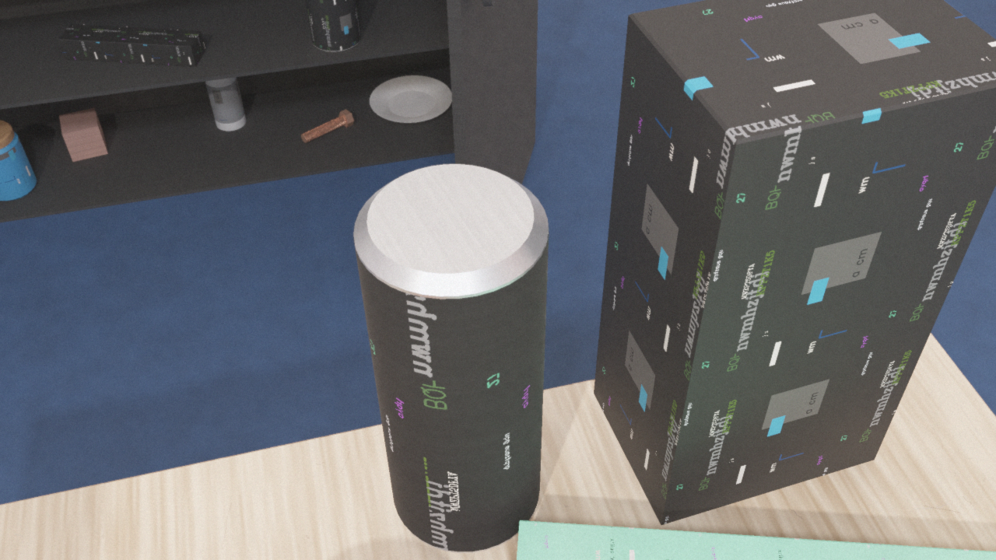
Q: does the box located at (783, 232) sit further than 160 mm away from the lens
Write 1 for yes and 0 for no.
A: 1
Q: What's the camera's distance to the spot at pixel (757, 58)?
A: Around 256 mm.
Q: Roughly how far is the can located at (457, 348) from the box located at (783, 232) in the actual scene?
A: Around 91 mm, point to point.
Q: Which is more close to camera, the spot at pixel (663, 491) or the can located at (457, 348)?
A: That would be the can located at (457, 348).
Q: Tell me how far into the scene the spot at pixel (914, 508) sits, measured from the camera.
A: I'd say 354 mm.
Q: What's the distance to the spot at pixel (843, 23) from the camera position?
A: Its depth is about 268 mm.
